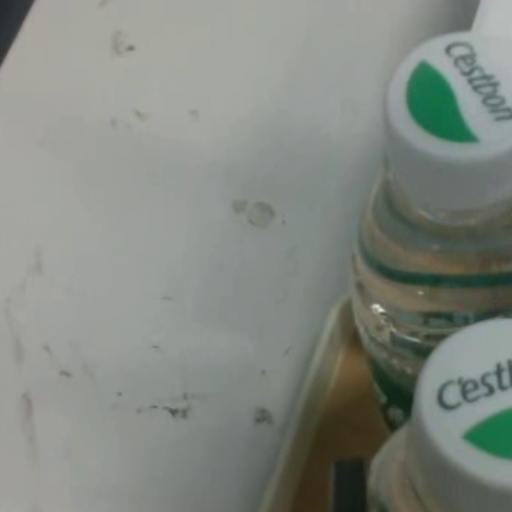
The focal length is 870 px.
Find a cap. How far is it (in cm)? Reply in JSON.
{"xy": [468, 94], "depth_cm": 16.6}
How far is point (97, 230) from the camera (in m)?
0.394
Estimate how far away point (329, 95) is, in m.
0.406
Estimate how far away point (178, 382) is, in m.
0.360
